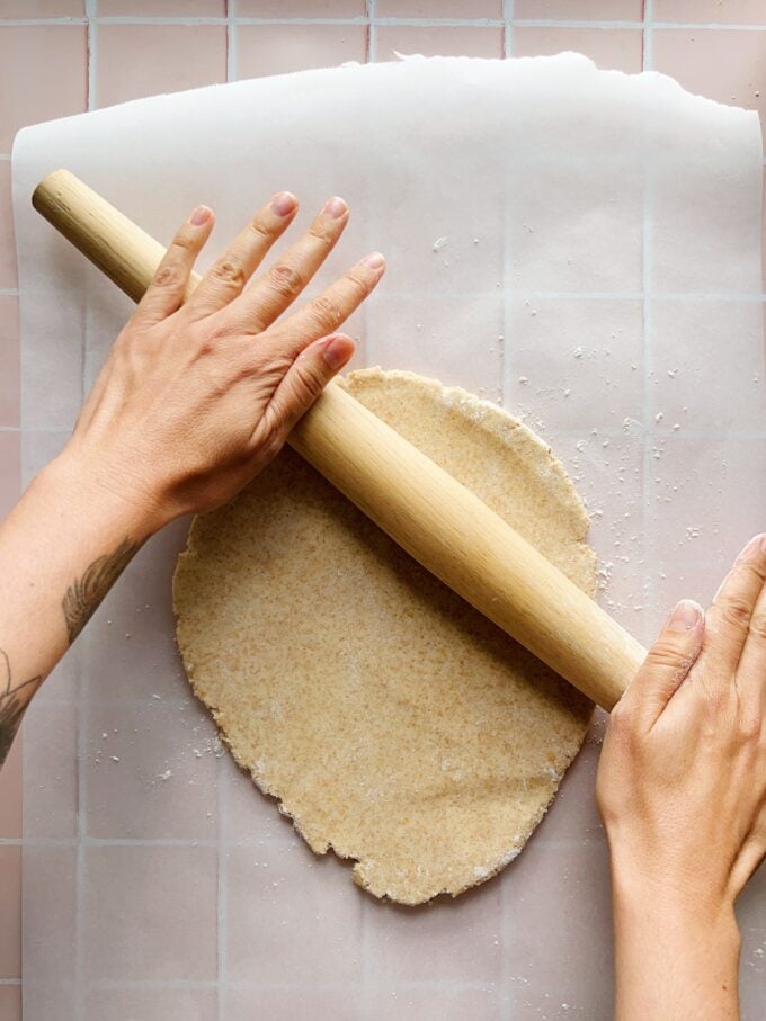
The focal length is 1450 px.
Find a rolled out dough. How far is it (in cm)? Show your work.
Position in the image: (385, 653)
Edge pixels: (349, 378), (421, 901)
Size in the image = sqrt((421 - 349)^2 + (901 - 378)^2) = 528 px
Physical size: about 27.0 cm
Depth = focal length * physical size / size in the image = 1450 * 27.0 / 528 = 74.1 cm
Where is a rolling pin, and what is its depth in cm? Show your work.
Position in the image: (397, 485)
Edge pixels: (41, 184), (626, 683)
Size in the image = sqrt((626 - 41)^2 + (683 - 184)^2) = 769 px
Physical size: about 37.3 cm
Depth = focal length * physical size / size in the image = 1450 * 37.3 / 769 = 70.3 cm
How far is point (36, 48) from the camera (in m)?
0.78
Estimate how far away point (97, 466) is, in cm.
69.2
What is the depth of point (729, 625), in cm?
70.3
